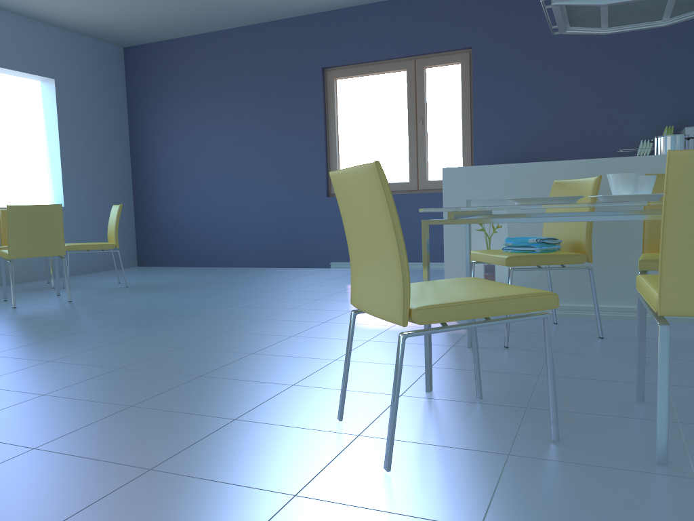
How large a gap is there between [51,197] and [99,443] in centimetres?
526

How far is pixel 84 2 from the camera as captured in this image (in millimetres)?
5347

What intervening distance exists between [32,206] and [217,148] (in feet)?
8.55

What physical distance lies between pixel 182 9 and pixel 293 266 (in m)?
2.67

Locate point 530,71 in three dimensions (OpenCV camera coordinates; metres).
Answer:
(1.56, -1.61, 5.13)

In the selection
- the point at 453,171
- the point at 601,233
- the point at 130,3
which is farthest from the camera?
the point at 130,3

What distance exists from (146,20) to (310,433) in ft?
17.9

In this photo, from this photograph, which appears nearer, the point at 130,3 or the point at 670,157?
the point at 670,157

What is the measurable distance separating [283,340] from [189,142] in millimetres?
4391

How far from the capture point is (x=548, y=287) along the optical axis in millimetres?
2923

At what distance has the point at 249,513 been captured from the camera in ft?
3.93

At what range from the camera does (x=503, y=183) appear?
316cm

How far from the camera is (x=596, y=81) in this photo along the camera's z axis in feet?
16.2

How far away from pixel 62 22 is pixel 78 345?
14.3ft

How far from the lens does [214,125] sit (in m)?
6.44

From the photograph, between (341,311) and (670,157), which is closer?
(670,157)

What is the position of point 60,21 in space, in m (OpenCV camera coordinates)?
(-2.78, -2.32, 5.84)

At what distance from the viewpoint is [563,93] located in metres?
5.04

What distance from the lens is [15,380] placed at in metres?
2.25

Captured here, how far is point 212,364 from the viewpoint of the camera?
2.39 m

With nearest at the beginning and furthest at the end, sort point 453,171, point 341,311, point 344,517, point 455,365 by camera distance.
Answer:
point 344,517 → point 455,365 → point 453,171 → point 341,311

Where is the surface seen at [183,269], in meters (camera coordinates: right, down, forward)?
(-1.76, 0.10, 6.47)

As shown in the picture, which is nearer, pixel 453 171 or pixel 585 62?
pixel 453 171
